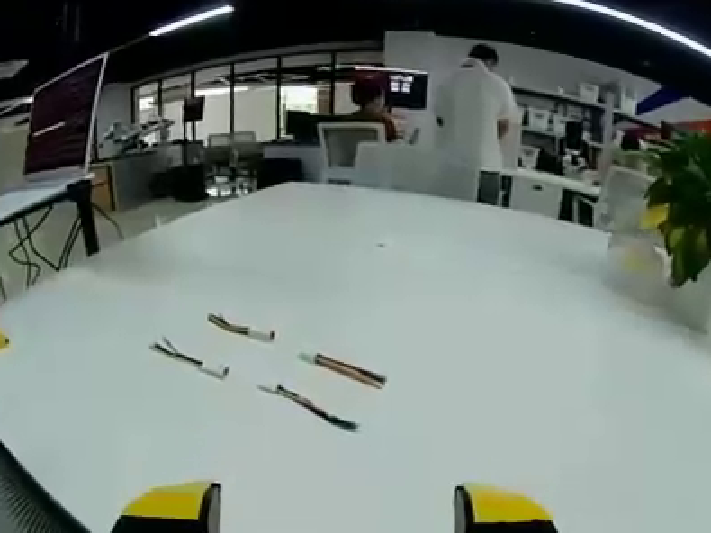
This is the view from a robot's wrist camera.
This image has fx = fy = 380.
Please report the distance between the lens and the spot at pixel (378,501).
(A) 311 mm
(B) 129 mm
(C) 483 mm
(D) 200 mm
D
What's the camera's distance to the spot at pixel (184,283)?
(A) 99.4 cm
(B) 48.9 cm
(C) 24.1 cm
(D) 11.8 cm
B
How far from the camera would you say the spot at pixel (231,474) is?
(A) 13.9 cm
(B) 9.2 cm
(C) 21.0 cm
C
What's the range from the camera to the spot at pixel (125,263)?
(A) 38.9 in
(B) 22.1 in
B
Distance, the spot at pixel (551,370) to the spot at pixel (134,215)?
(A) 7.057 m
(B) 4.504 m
B
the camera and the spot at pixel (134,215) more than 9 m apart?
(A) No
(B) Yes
A
